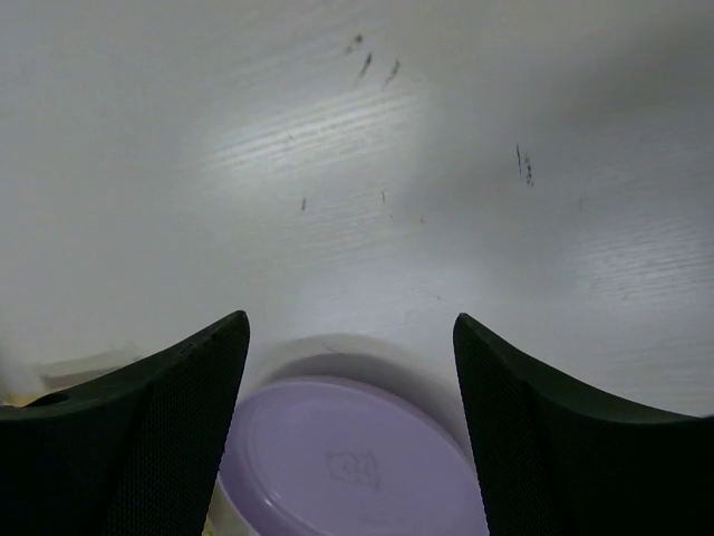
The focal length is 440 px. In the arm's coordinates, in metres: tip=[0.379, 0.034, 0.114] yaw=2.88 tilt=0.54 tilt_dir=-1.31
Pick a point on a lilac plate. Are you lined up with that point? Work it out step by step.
Lilac plate: pixel (330, 457)
Where the gripper would land: (409, 230)
Error right in the image: about -0.050 m
Error up in the image: about -0.180 m
Image right, in the arm's axes = (cos(yaw), sin(yaw)) = (cos(2.88), sin(2.88)) = (-0.966, 0.259)
Image up, in the arm's axes = (-sin(yaw), cos(yaw)) = (-0.259, -0.966)
Move = error right * image right + error up * image up = -0.050 * (-0.966, 0.259) + (-0.180) * (-0.259, -0.966) = (0.095, 0.161) m
Target = tip + move = (0.379, 0.034) + (0.095, 0.161) = (0.474, 0.195) m
Length of the move = sqrt(0.095^2 + 0.161^2) = 0.187 m
Lined up (within 0.02 m)? 0.187 >= 0.02, so no
